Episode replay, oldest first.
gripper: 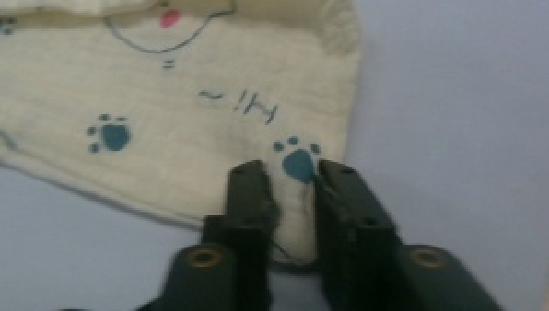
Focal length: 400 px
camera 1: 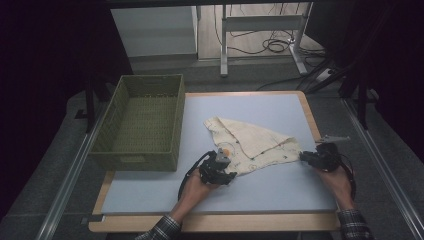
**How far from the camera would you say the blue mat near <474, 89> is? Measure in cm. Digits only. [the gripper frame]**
14

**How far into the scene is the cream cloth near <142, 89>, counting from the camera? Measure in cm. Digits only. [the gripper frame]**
15

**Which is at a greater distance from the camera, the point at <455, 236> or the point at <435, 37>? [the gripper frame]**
point at <435, 37>

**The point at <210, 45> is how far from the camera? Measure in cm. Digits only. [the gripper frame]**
15

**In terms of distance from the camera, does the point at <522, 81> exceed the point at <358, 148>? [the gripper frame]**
yes

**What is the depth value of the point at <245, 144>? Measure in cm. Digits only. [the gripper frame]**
12

